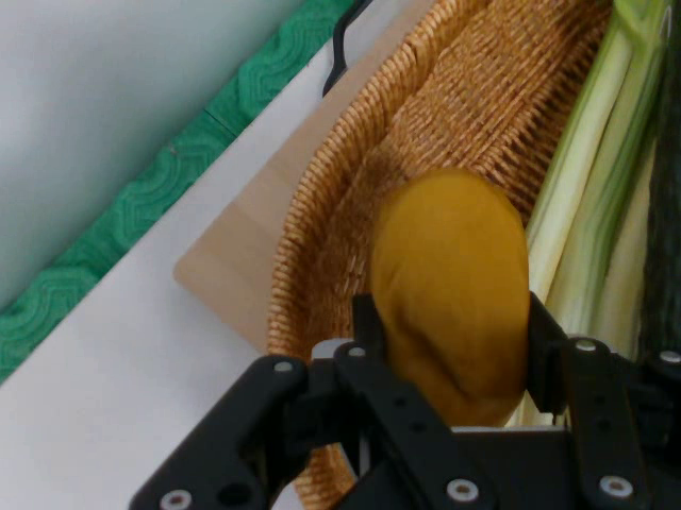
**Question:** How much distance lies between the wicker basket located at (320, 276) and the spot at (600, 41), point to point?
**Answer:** The distance is about 6.7 inches.

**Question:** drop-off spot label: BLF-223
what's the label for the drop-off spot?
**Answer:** the drop-off spot label is BLF-223.

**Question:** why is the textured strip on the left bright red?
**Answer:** it's not red, the textured strip is green.

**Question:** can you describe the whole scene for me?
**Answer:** a black gripper has hold of a smooth, yellow-brown, oval object above a woven basket. long pale green stalks and something dark green lie on the right side of the basket. the basket sits on a light wooden board on a white surface, with a green textured strip running along the upper left.

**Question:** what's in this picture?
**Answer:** a black robot gripper is holding a rounded yellow-brown object over a wicker basket with some long green and white stalks in it.

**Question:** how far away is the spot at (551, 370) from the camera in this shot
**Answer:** About 6.0 inches from the camera.

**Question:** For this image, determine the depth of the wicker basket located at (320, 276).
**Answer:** 10.3 inches or so.

